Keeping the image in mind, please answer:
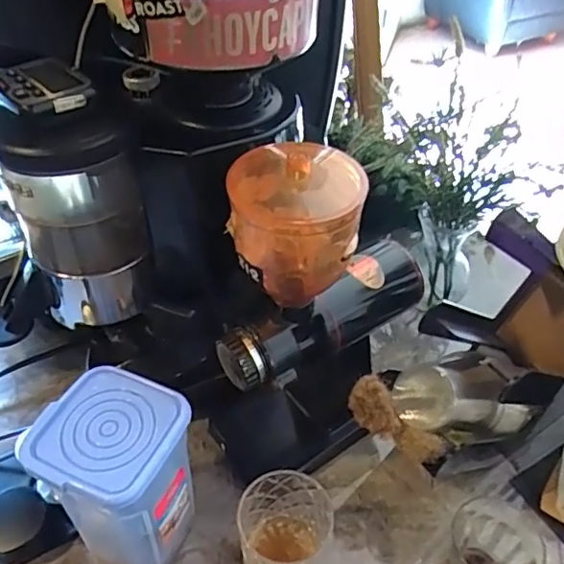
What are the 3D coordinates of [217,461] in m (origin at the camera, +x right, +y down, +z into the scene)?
(-0.073, 0.202, 0.632)

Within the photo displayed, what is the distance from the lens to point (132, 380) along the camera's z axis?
0.474 meters

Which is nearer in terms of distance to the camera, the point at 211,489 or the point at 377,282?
the point at 377,282

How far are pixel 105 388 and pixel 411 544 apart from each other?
1.113 feet

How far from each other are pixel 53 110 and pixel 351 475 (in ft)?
1.551

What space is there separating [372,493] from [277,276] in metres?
0.286

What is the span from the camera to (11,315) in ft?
1.842

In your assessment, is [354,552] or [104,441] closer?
[104,441]

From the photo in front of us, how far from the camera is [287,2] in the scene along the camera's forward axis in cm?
40.3

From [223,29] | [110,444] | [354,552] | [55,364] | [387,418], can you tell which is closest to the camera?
[223,29]

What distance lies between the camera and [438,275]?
2.507 feet

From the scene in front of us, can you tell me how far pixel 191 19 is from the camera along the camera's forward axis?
388 millimetres

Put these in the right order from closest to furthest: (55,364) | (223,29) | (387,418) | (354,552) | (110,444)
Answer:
(223,29) → (110,444) → (387,418) → (354,552) → (55,364)

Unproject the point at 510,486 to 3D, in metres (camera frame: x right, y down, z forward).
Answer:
(0.250, 0.224, 0.616)

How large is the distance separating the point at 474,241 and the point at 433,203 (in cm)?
28.1

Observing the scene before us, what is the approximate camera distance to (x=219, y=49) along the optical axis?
0.407 metres

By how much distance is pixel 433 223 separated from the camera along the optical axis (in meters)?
0.710

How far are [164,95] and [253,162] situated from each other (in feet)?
0.444

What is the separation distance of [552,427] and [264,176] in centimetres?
46.8

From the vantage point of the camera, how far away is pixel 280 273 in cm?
47.0

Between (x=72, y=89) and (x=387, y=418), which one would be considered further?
(x=387, y=418)

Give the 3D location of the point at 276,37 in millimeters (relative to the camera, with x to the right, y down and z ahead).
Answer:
(-4, -180, 416)

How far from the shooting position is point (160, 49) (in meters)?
0.413
